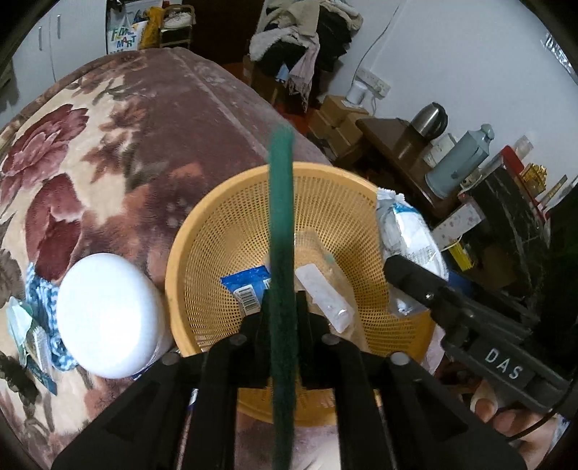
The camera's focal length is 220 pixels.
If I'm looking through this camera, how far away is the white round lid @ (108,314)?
11.3 cm.

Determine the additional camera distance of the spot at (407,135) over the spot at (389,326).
68.6 cm.

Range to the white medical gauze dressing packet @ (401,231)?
12.8 cm.

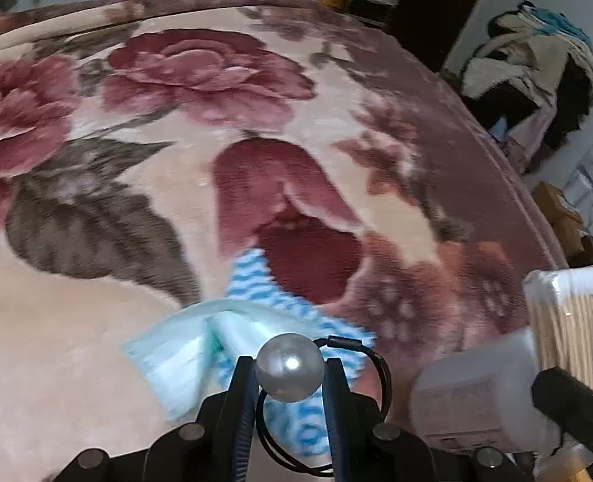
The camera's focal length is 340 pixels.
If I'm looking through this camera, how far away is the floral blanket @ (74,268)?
30.0 cm.

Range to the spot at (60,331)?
24.3 cm.

